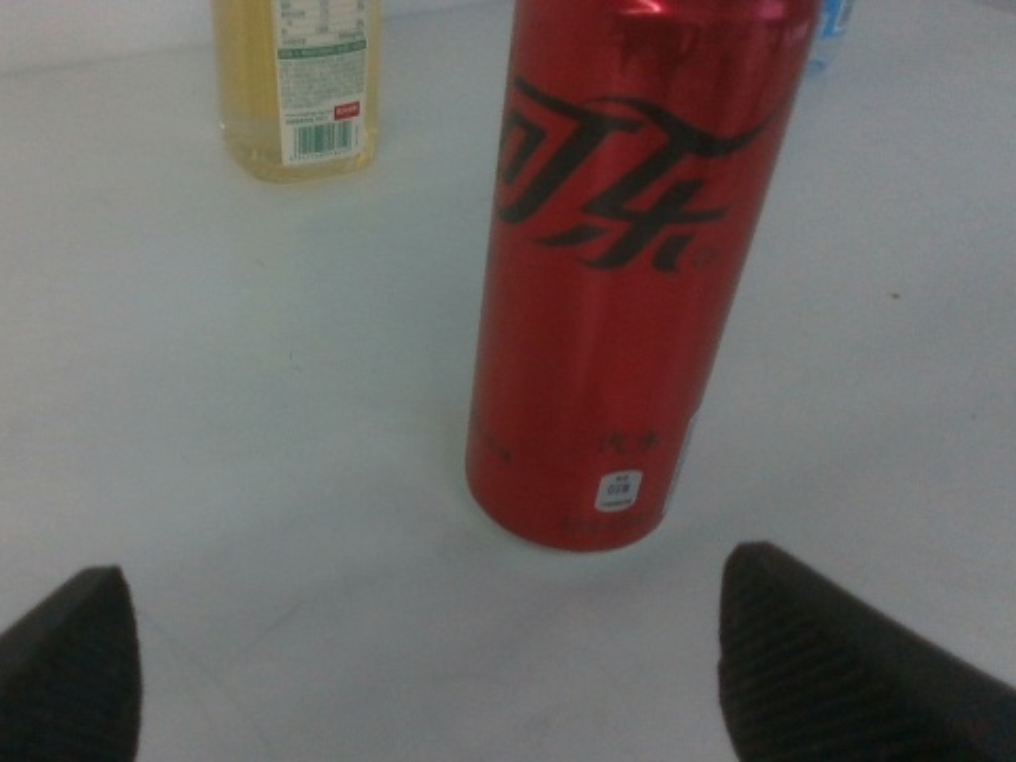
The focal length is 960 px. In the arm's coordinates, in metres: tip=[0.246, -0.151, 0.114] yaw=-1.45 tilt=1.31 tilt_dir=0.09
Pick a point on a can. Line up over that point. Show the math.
Can: pixel (625, 276)
Spot straight below the gripper: below the picture
Gap right in the picture ≈ 0.041 m
Gap up in the picture ≈ 0.090 m
Picture right, in the arm's axes = (cos(yaw), sin(yaw)) = (cos(-1.45), sin(-1.45)) = (0.121, -0.993)
Picture up, in the arm's axes = (-sin(yaw), cos(yaw)) = (0.993, 0.121)
Move = gap right × picture right + gap up × picture up = 0.041 × (0.121, -0.993) + 0.090 × (0.993, 0.121) = (0.094, -0.030) m
Target = tip + move = (0.246, -0.151) + (0.094, -0.030) = (0.340, -0.181) m
Length of the move = √(0.094² + (-0.030)²) = 0.099 m
Lined up before moving (within 0.02 m)? 0.099 ≥ 0.02, so no
